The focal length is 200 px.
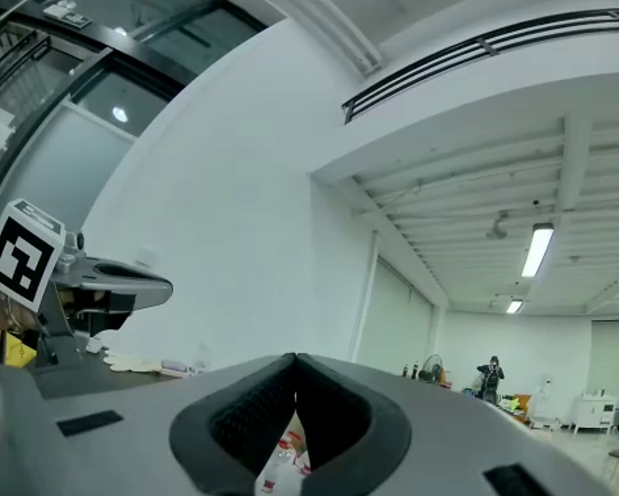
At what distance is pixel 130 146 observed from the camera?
1.046 meters

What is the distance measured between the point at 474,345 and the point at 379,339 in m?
3.530

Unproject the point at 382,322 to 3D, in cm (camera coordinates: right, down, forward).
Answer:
(106.8, 106.7, 267.5)

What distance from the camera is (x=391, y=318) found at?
2.900 meters

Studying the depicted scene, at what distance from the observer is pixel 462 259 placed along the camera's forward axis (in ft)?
8.921

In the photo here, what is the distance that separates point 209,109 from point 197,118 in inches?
5.07

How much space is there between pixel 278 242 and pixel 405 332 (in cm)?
314.9

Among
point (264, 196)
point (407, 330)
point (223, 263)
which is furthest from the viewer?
point (407, 330)

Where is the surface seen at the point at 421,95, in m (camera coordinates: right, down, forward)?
(0.769, -1.047, 1.073)

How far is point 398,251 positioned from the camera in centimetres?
274.7

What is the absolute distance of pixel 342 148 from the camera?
151.7 cm

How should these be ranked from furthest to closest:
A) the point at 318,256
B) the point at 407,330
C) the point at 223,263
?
the point at 407,330
the point at 318,256
the point at 223,263

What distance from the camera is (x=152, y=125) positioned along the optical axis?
2.931ft

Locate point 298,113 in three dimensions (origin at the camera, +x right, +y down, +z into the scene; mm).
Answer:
(-96, -1306, 1722)

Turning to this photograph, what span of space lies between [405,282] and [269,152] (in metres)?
3.174

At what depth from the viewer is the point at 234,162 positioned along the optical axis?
1250 mm

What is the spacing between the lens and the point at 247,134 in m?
1.332

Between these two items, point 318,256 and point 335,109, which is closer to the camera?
point 318,256

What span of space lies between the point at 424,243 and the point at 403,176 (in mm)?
1376

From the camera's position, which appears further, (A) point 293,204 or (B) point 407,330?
(B) point 407,330

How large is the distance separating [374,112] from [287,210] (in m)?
1.067

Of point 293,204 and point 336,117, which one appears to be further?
point 336,117

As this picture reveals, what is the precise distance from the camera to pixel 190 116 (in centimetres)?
105.5
